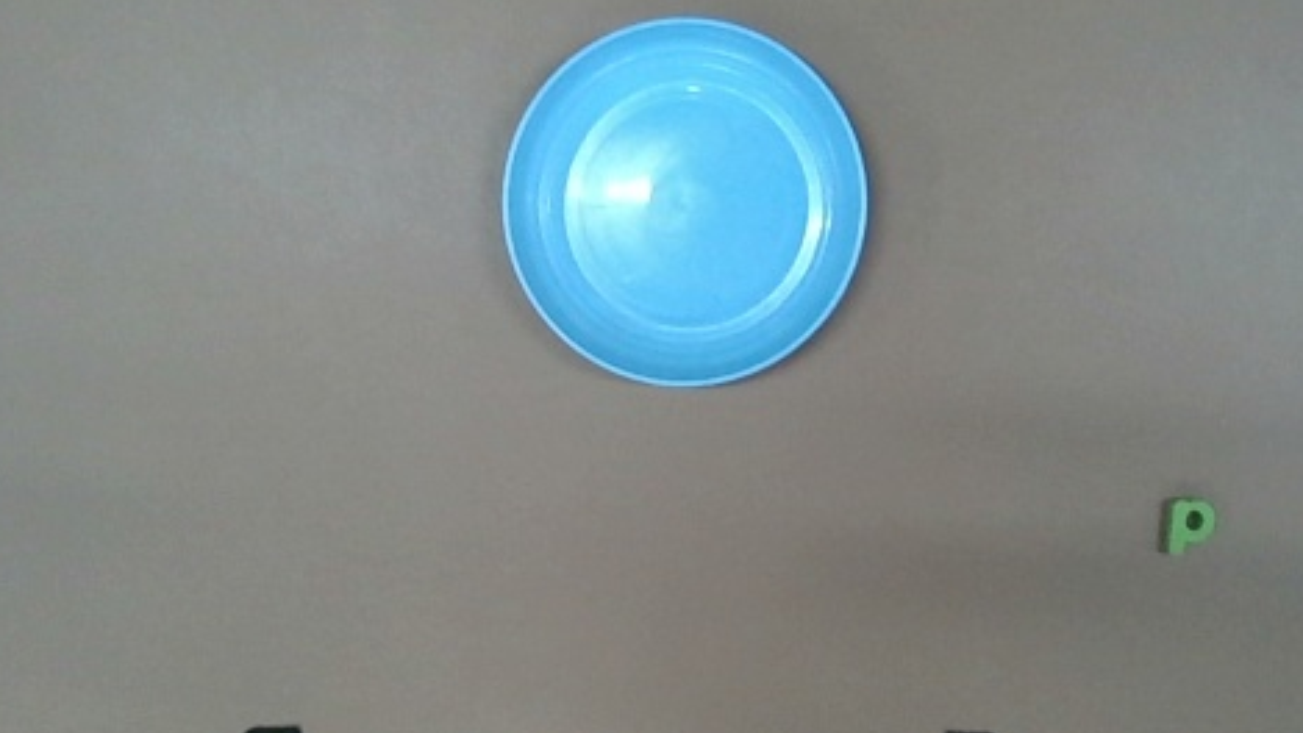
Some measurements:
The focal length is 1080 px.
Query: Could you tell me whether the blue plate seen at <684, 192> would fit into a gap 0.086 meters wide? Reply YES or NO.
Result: NO
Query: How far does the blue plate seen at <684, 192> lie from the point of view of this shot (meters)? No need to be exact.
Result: 0.60 meters
